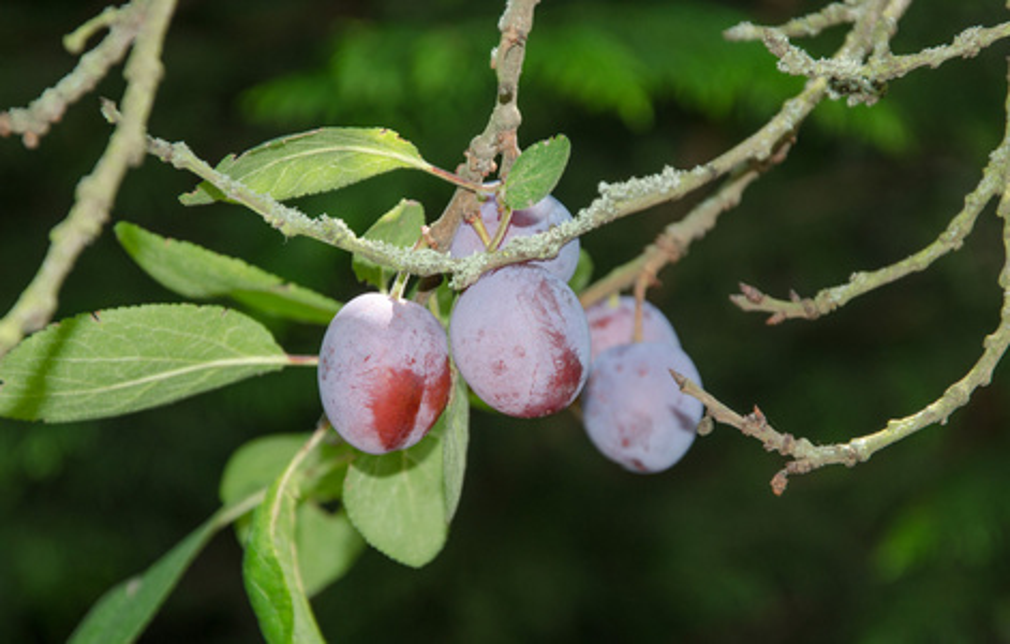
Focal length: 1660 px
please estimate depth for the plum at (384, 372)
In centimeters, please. 41.0 centimeters
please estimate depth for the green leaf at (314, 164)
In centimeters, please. 41.6 centimeters
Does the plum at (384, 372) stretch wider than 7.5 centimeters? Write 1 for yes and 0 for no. 0
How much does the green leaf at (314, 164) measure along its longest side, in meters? 0.060 meters
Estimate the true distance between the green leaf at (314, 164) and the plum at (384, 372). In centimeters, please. 5.5 centimeters
